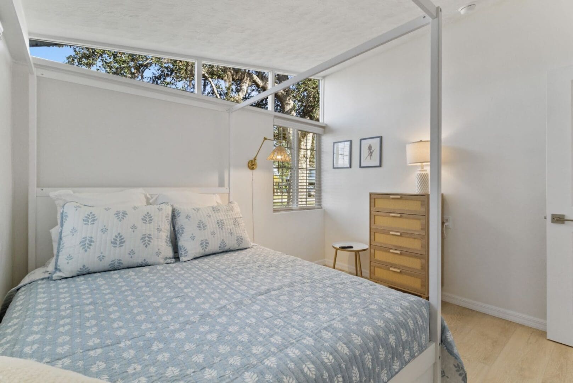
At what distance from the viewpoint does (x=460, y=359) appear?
1360 mm

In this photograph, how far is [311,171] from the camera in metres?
4.09

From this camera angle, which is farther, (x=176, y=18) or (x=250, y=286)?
(x=176, y=18)

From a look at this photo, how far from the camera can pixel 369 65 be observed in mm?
3584

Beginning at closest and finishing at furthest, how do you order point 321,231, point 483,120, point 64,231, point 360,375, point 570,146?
point 360,375, point 64,231, point 570,146, point 483,120, point 321,231

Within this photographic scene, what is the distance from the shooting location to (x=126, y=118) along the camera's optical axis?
2365 millimetres

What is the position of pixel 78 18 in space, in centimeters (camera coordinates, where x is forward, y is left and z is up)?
(197, 145, 121)

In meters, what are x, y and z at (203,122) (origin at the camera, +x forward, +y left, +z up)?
(2.83, 0.84, 0.70)

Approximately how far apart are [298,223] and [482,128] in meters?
2.26

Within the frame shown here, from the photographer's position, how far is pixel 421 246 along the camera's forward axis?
2666mm

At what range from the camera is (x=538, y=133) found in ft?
7.61

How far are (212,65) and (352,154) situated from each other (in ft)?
6.66

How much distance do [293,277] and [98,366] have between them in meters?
0.98

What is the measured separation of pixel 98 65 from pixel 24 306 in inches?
79.7

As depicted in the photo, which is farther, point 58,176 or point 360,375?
point 58,176

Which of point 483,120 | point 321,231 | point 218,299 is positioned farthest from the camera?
point 321,231

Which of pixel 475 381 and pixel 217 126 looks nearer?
pixel 475 381

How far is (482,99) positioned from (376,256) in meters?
1.84

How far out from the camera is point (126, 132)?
2.37m

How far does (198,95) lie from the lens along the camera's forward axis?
2.74 m

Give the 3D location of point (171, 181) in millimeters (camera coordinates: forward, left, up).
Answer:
(2615, 1067, 91)

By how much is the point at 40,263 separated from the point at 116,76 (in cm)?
150

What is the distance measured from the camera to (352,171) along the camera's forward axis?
3754 mm
